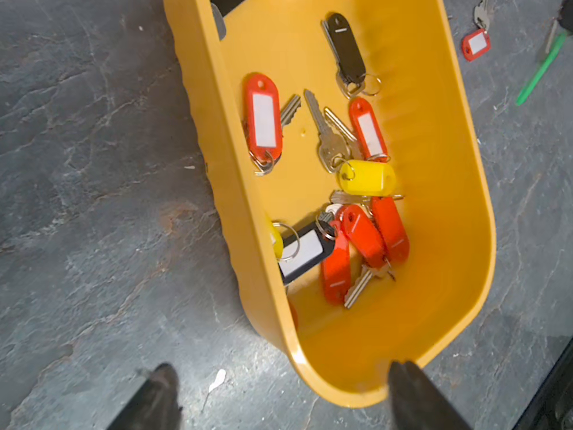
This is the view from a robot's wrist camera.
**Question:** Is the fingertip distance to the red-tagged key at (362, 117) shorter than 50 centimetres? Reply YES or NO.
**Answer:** YES

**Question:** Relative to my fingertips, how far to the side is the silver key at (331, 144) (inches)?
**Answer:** right: 1.2

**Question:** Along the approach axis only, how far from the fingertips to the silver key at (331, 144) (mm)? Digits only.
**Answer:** 171

